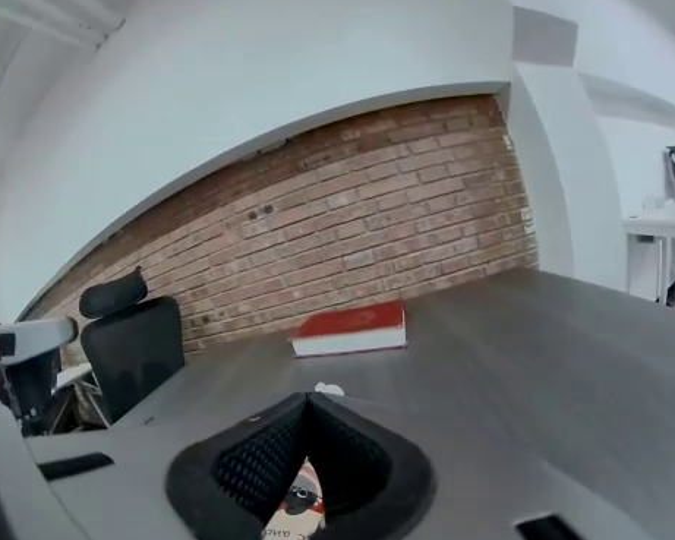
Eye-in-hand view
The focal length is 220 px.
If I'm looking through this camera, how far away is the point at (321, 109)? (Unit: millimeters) 653
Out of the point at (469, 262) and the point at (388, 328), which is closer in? point at (388, 328)
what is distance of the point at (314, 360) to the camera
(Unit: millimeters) 492
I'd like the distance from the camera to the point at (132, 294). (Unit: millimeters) 676
